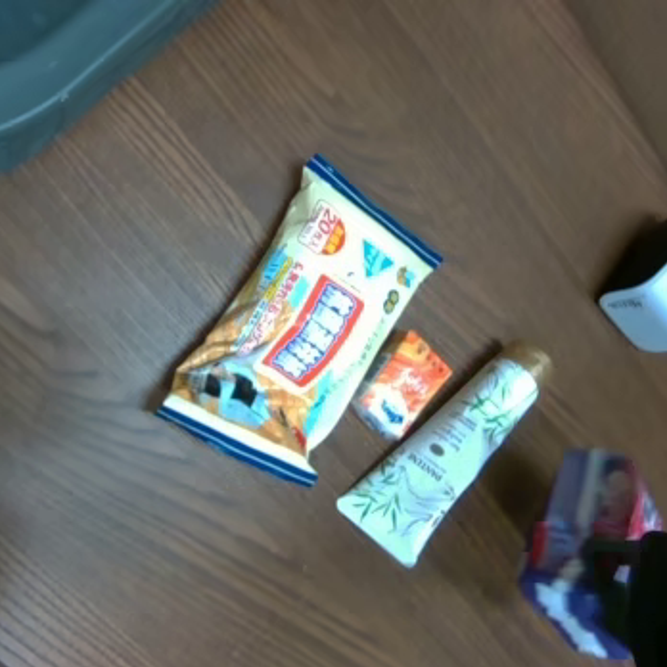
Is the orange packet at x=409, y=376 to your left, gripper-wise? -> No
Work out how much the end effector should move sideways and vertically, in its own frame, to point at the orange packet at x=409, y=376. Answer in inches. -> right 3.7, down 6.6
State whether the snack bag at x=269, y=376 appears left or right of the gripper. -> left
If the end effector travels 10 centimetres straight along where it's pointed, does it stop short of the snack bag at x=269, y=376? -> Yes
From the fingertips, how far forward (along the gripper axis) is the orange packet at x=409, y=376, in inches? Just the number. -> 14.4
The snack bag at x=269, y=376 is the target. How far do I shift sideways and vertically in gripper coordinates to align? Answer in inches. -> left 0.6, down 5.9
